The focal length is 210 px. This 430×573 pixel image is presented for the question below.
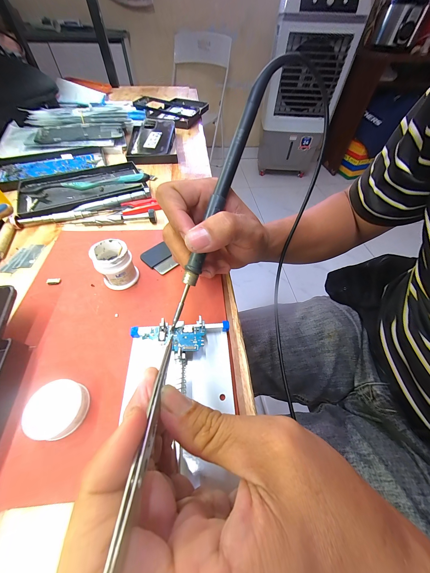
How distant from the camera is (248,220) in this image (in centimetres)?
16.0

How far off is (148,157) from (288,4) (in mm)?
1280

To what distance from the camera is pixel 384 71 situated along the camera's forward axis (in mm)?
1188

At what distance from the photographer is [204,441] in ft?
0.30

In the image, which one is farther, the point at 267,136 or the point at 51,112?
the point at 267,136

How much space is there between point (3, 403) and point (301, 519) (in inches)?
7.55

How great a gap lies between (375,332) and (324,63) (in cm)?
156.6

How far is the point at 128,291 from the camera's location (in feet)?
0.69

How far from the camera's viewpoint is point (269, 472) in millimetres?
79

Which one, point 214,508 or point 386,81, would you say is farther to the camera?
point 386,81

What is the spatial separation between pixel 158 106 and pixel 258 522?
29.48 inches

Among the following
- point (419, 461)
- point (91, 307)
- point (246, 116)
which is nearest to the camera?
point (246, 116)

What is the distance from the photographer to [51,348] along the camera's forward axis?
171 millimetres

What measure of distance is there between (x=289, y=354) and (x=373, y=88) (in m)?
1.81

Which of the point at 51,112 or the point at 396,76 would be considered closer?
the point at 51,112

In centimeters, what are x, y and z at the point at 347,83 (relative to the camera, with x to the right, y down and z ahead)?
(85.9, -131.9, 132.9)

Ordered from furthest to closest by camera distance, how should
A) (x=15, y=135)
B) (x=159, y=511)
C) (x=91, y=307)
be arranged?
(x=15, y=135) → (x=91, y=307) → (x=159, y=511)

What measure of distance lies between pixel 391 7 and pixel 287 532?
202.2cm

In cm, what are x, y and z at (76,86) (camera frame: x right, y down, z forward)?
(-40.0, -57.7, 59.2)

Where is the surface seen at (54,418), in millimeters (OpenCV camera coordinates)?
(-104, 85, 132)

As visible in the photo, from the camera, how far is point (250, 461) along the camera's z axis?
0.08m

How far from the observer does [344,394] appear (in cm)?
33.4

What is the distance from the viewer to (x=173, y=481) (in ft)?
0.35
